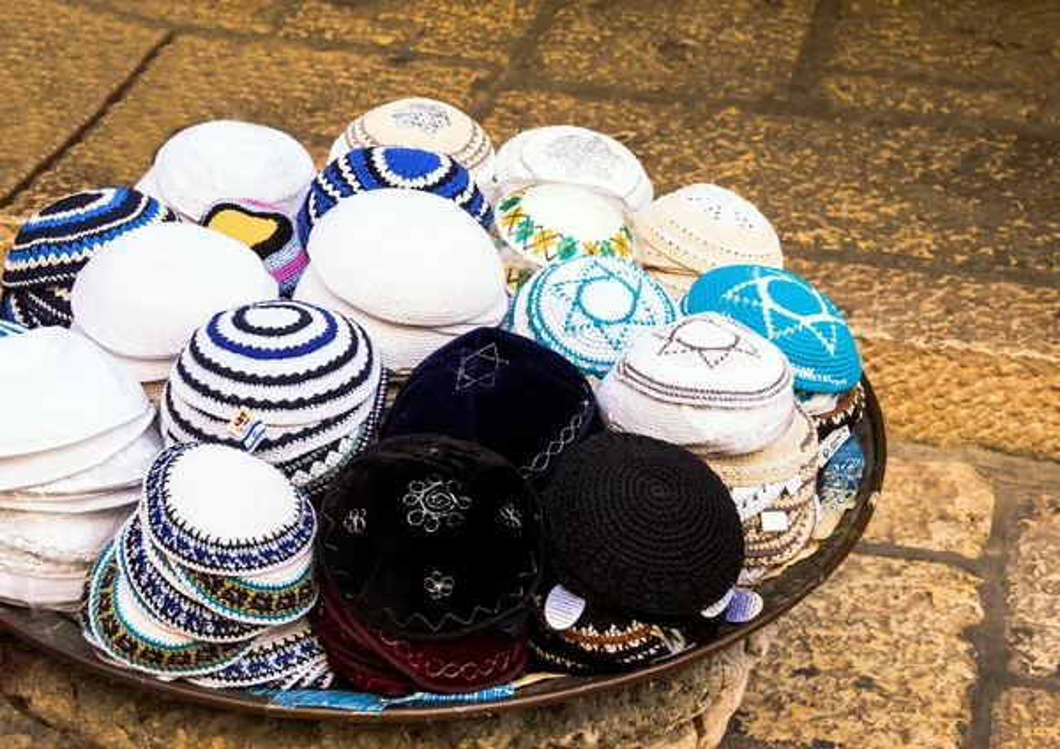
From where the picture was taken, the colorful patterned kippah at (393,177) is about 1.83 m away.
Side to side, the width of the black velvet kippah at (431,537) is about 0.16 m.
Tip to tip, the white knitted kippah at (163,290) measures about 0.16 m.
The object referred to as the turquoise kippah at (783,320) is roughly 0.16 m long.
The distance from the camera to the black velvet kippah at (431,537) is 1.49 m.
